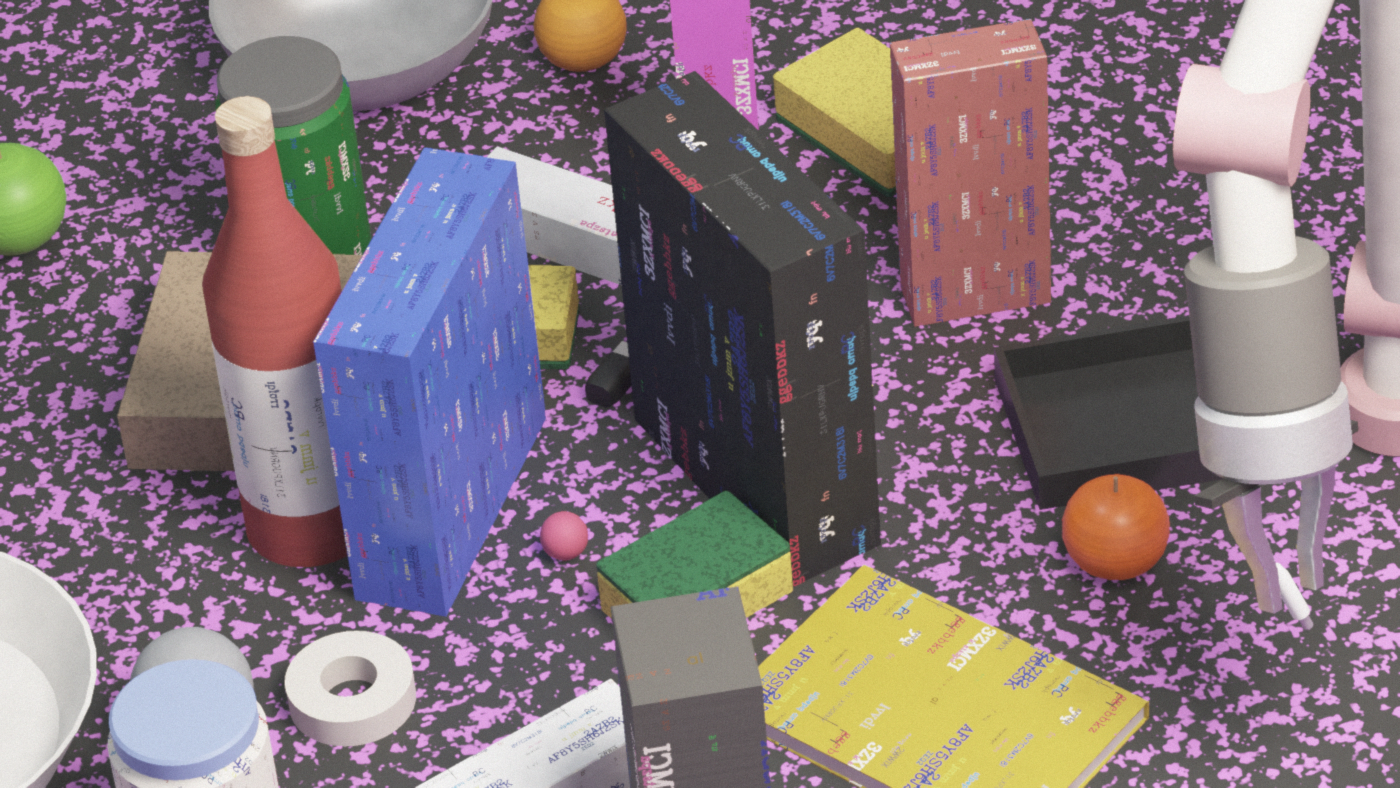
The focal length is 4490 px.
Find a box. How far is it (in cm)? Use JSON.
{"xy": [972, 171], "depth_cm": 263.7}
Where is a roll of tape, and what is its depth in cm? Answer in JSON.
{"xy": [352, 711], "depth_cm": 246.8}
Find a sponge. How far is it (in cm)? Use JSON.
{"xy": [701, 559], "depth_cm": 251.3}
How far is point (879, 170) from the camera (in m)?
2.793
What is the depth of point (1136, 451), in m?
2.608
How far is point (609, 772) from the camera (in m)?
2.416
